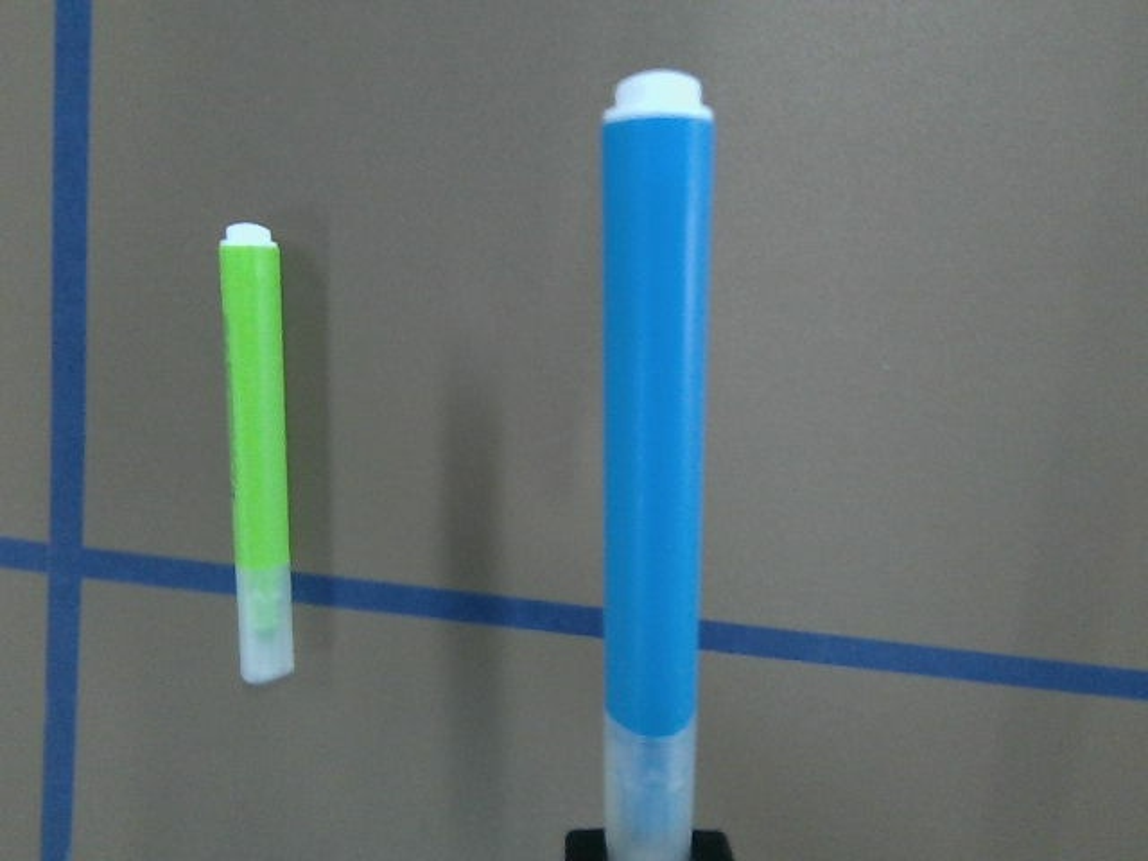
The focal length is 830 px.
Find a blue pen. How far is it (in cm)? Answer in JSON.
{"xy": [659, 124], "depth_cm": 10.5}
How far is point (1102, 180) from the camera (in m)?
0.231
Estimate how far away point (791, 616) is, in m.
0.252
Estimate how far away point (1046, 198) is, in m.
0.232
